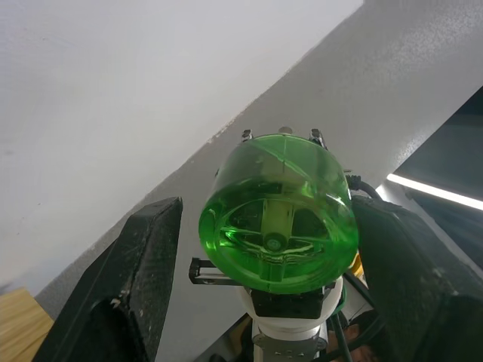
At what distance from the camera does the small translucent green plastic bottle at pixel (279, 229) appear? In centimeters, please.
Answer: Looks like 8.8 centimeters.
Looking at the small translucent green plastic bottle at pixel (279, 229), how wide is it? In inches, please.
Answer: Probably around 1.8 inches.
